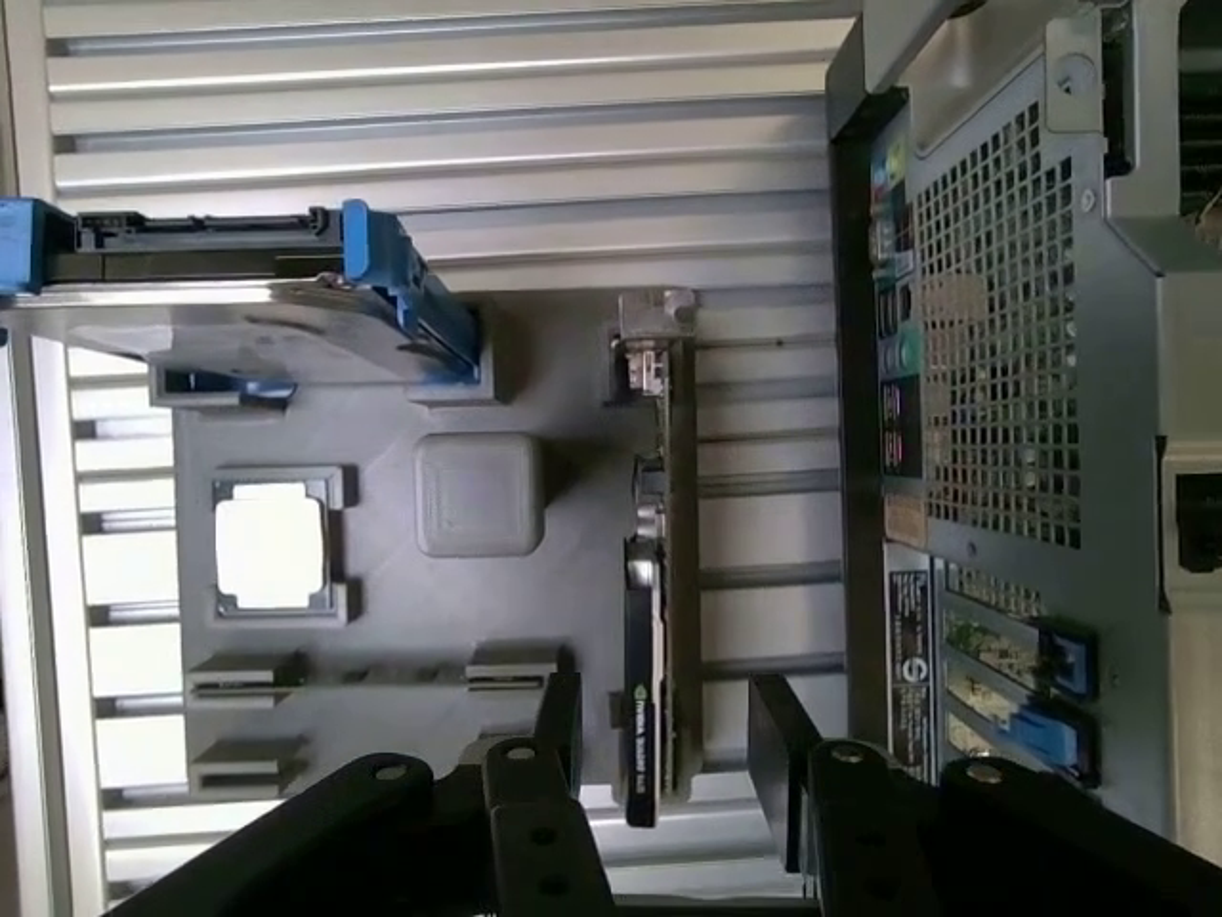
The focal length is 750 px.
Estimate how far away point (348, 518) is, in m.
0.31
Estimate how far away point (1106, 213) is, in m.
0.16
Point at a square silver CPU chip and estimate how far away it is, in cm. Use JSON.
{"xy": [279, 545], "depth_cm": 29.6}
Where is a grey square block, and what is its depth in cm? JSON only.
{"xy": [480, 493], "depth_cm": 17.1}
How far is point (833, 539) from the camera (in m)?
0.32
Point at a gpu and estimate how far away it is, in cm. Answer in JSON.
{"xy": [642, 669], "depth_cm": 23.9}
